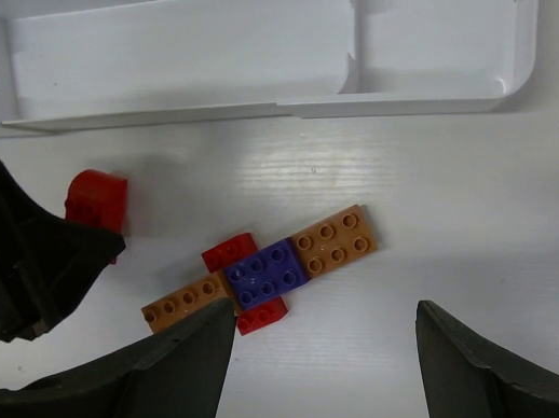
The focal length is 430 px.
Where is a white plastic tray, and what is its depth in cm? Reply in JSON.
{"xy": [149, 61], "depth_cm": 28.8}
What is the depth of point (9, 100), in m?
0.308
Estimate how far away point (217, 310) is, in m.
0.130
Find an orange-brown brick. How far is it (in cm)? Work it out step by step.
Pixel: (341, 239)
Endpoints: (300, 258), (370, 225)
Size in the image = sqrt((370 - 300)^2 + (258 - 225)^2) = 77 px
Actual size: about 4.9 cm
Distance = focal length * actual size / size in the image = 430 * 4.9 / 77 = 27.4 cm
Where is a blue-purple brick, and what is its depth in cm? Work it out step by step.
Pixel: (269, 274)
Endpoints: (256, 253), (277, 297)
Size in the image = sqrt((277 - 256)^2 + (297 - 253)^2) = 49 px
Actual size: about 3.1 cm
Distance = focal length * actual size / size in the image = 430 * 3.1 / 49 = 27.2 cm
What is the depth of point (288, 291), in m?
0.297
